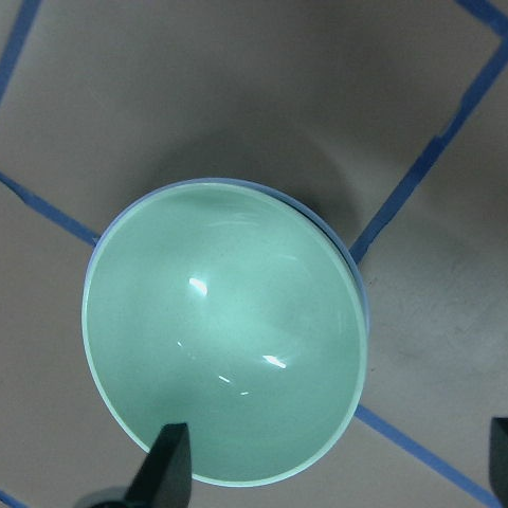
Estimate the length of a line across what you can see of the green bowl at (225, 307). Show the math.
True size: about 15.4 cm
Edges: (225, 179), (225, 485)
Size in pixels = 485 - 179 = 306 px
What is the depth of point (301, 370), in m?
0.295
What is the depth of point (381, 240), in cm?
30.6
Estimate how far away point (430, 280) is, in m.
0.312
